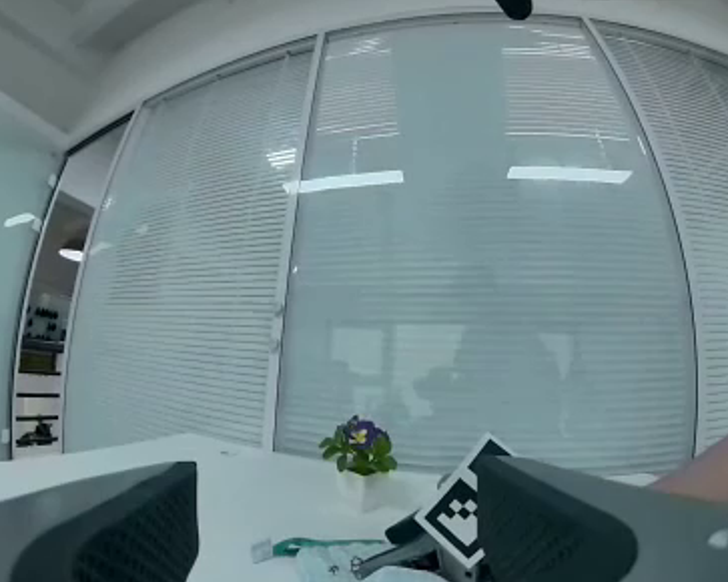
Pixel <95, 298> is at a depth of 100.4 centimetres.
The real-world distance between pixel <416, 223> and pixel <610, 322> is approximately 52.9 centimetres.
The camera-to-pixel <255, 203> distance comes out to 91.7 centimetres.
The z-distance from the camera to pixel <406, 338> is 69.9 centimetres.
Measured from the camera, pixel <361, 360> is 71.0 centimetres away.
